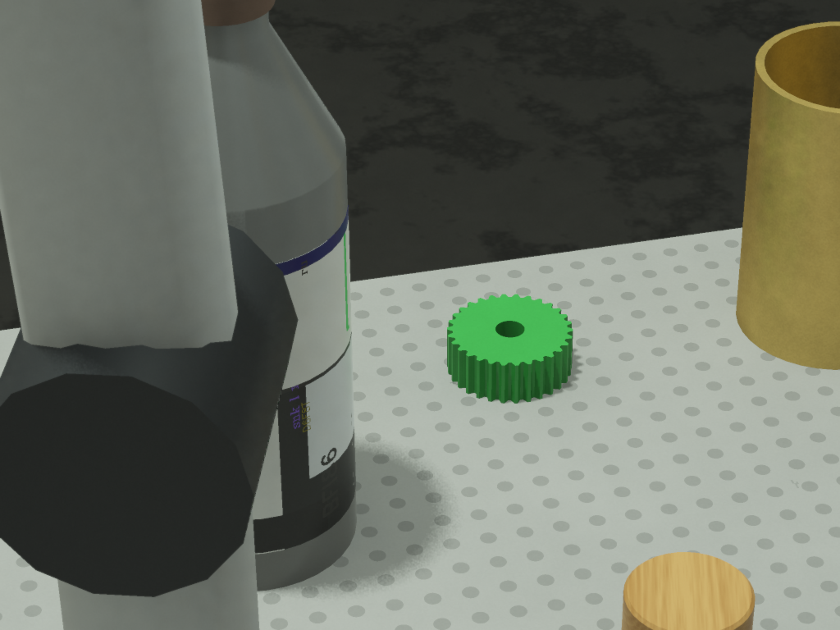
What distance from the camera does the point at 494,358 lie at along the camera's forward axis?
0.841 m

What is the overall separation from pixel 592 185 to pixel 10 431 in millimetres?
1934

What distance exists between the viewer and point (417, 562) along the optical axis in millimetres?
778

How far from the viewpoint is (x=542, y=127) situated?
2552 millimetres

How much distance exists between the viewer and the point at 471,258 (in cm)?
234.9

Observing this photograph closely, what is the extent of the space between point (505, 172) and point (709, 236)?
155.0cm

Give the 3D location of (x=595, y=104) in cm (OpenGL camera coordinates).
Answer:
(18.4, 22.1, -259.1)

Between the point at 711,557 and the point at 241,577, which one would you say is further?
the point at 711,557

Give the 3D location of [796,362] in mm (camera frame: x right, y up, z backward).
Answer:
(132, -17, -864)

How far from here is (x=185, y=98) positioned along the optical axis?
1.714 ft

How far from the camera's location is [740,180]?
246.2 centimetres

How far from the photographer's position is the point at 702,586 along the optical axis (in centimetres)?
72.3

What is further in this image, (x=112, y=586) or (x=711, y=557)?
(x=711, y=557)

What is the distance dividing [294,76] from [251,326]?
0.142 meters

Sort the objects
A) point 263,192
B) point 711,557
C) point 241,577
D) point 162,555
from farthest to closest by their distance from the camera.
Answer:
1. point 711,557
2. point 263,192
3. point 241,577
4. point 162,555

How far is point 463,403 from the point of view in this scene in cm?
84.7

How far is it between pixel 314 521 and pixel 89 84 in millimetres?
279
